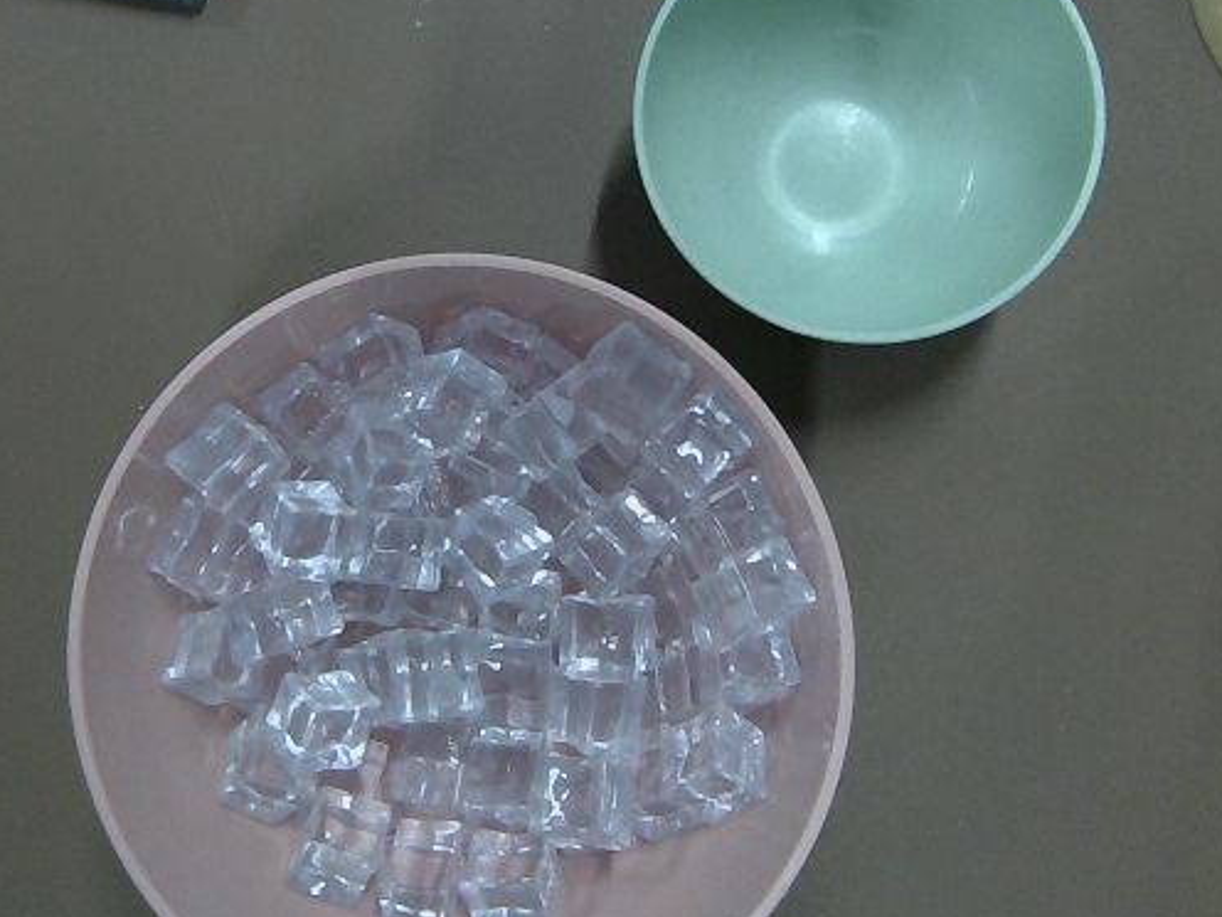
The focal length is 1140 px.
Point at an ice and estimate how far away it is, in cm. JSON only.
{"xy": [343, 836], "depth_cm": 32.7}
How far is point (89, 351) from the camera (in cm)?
40.0
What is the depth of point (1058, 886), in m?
0.36
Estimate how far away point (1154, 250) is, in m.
0.38
